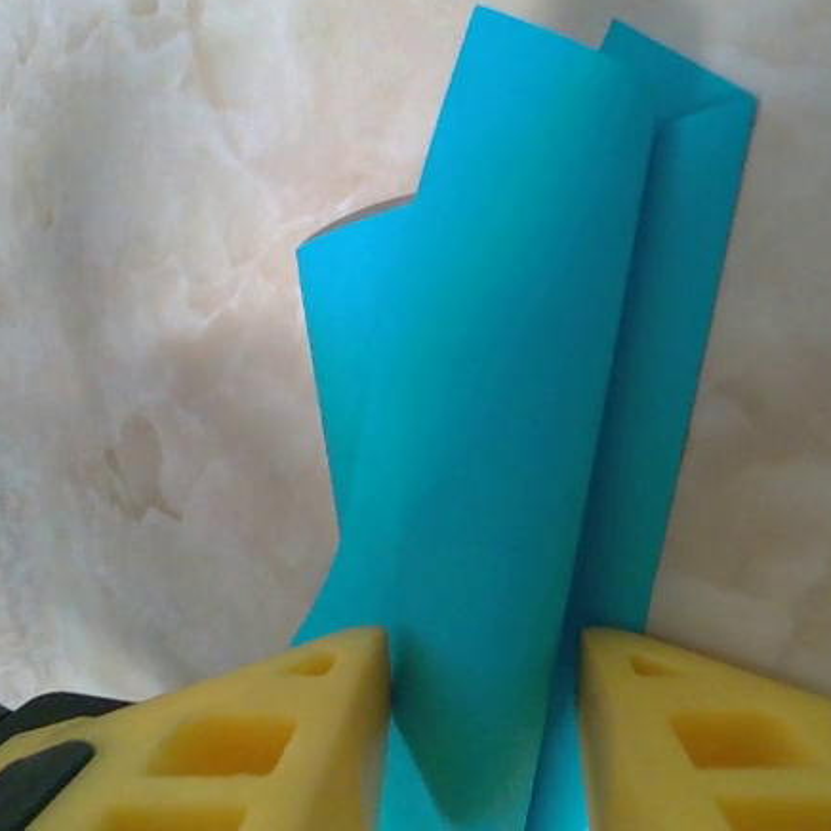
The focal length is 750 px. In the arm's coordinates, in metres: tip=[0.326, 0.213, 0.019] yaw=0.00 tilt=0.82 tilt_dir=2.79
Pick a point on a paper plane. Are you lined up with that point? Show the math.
Paper plane: at (521, 355)
Spot straight below the gripper: (487, 665)
Error right in the image ≈ 0.008 m
Error up in the image ≈ 0.040 m
Image right, in the arm's axes = (cos(yaw), sin(yaw)) = (cos(0.00), sin(0.00)) = (1.000, 0.000)
Image up, in the arm's axes = (-sin(yaw), cos(yaw)) = (0.000, 1.000)
Move = error right × image right + error up × image up = 0.008 × (1.000, 0.000) + 0.040 × (0.000, 1.000) = (0.008, 0.040) m
New position = tip + move = (0.326, 0.213) + (0.008, 0.040) = (0.334, 0.253) m
Length of the move = √(0.008² + 0.040²) = 0.041 m
Lined up (within 0.02 m)? 0.041 ≥ 0.02, so no
